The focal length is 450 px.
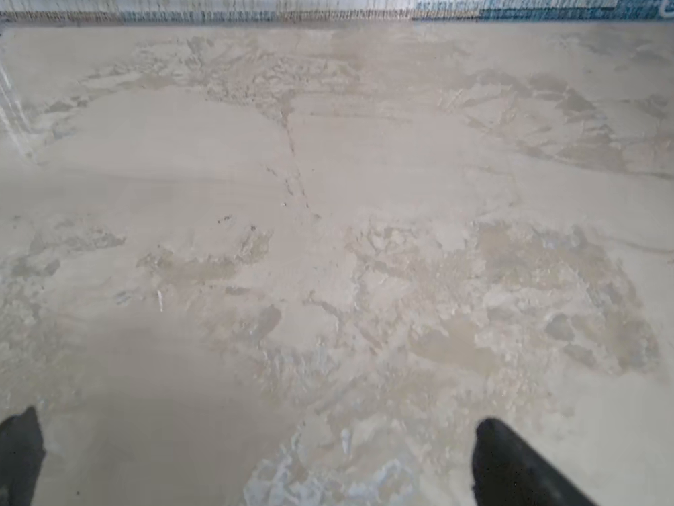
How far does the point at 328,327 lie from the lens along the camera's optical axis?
225mm

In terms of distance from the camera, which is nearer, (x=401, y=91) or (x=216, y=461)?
(x=216, y=461)

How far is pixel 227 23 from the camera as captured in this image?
36.9cm

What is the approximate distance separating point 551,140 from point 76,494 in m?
0.327

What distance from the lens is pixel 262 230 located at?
0.822 ft

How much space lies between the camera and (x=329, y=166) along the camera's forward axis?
0.938ft

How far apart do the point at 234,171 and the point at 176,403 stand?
0.133m

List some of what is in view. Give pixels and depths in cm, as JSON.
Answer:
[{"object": "bench", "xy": [298, 214], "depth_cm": 26.0}]

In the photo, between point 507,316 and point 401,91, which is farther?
point 401,91

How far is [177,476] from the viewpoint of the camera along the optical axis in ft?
0.595

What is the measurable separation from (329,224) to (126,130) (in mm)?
153

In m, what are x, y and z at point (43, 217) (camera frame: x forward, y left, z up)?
(0.236, 0.170, 0.019)

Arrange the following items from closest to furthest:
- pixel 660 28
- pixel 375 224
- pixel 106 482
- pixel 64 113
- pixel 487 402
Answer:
pixel 106 482 → pixel 487 402 → pixel 375 224 → pixel 64 113 → pixel 660 28

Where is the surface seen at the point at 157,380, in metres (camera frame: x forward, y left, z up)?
(0.199, 0.081, -0.052)

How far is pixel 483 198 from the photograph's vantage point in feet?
0.938

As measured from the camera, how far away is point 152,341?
0.208 meters

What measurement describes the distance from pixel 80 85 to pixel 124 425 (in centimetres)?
24.3

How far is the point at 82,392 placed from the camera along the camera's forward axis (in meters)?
0.191
